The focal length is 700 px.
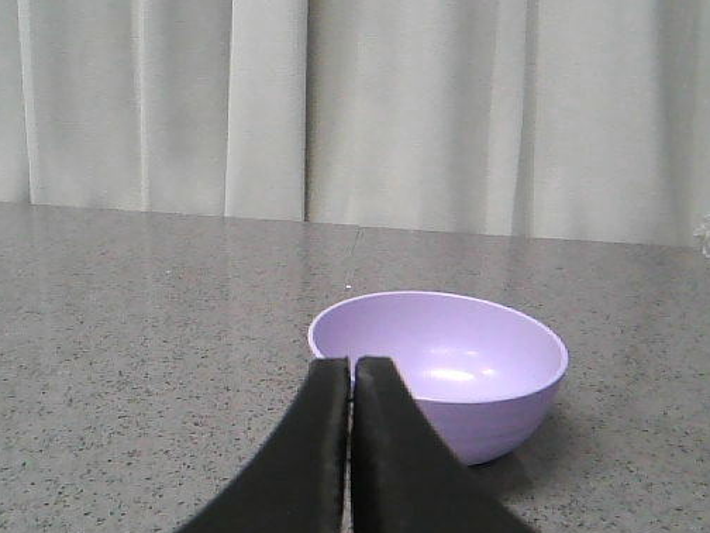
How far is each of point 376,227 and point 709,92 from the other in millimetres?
387

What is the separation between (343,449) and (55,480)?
0.295 m

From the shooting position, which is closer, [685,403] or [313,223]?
[685,403]

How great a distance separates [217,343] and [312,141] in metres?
0.360

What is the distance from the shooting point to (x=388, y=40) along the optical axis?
2.475 feet

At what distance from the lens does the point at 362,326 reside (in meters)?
0.413

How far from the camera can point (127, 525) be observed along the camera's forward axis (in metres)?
0.312

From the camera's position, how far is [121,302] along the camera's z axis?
0.555 meters

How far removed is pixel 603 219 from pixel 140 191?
0.532 m

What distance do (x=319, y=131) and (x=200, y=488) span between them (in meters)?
0.519

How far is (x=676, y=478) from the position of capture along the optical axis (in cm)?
36.3

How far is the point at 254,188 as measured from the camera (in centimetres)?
79.8

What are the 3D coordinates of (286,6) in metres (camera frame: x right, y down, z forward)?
(-0.071, -0.271, 0.724)

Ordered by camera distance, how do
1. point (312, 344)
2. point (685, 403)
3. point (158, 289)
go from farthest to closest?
point (158, 289) → point (685, 403) → point (312, 344)

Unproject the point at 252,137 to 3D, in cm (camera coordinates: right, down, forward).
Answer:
(-11.3, -14.3, 77.7)

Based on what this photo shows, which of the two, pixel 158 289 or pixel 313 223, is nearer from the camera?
pixel 158 289

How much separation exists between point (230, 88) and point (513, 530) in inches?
29.18

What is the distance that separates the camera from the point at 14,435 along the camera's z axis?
37.5 cm

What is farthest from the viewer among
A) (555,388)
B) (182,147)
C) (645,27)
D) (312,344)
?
(182,147)

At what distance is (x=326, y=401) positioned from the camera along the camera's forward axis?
0.330 ft

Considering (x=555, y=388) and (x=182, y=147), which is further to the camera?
(x=182, y=147)

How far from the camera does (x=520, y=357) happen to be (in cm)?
39.6

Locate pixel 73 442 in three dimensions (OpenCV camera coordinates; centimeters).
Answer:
(-14.5, 9.0, 37.0)
